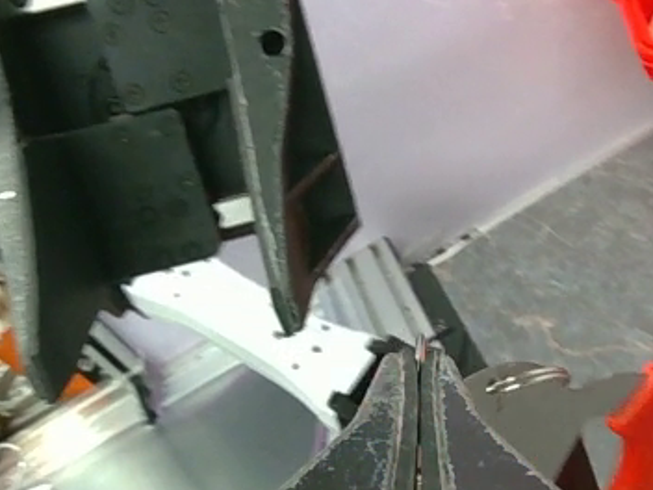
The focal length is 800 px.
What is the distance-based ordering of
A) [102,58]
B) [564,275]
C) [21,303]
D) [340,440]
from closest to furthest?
[340,440] < [21,303] < [102,58] < [564,275]

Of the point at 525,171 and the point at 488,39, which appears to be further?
the point at 525,171

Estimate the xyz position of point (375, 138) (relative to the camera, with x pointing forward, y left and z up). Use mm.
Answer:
(795, -51, 105)

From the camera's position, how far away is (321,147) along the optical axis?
0.813 ft

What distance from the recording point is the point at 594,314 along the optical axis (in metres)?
0.656

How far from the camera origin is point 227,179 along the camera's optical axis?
0.262m

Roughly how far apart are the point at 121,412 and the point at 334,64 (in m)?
0.428

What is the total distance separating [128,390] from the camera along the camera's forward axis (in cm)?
88.4

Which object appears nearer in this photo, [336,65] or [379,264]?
[336,65]

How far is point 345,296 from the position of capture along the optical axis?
828 mm

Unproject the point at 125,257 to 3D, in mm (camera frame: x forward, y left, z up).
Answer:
(262, 62, -4)

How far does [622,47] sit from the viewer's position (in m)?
0.787

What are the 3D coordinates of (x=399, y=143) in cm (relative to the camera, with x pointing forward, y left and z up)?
(80.3, -7.5, 10.1)

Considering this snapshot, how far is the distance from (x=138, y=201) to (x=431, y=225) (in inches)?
24.85

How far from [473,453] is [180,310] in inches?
19.84

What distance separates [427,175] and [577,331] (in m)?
0.252

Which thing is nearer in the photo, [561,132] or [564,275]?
[564,275]

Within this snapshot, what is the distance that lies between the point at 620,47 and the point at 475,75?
15.6cm

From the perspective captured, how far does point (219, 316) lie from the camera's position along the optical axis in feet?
1.887

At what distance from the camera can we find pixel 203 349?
0.875 metres

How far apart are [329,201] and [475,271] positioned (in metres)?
0.532

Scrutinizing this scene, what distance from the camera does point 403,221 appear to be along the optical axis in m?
0.856

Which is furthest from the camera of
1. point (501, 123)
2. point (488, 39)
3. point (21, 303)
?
point (501, 123)
